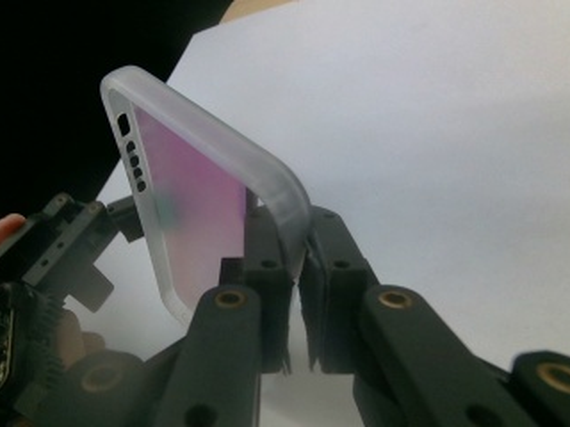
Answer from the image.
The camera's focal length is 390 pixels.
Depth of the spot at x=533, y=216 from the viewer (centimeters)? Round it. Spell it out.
nineteen centimetres
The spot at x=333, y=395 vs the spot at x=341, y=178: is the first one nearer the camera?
yes
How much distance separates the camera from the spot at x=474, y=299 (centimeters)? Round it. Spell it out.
nineteen centimetres
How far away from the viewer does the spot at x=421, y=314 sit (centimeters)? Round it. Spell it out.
seven centimetres
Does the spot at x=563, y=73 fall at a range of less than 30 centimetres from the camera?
yes
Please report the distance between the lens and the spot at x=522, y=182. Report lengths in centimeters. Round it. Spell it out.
twenty centimetres
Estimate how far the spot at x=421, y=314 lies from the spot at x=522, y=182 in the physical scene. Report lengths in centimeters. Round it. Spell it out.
seventeen centimetres
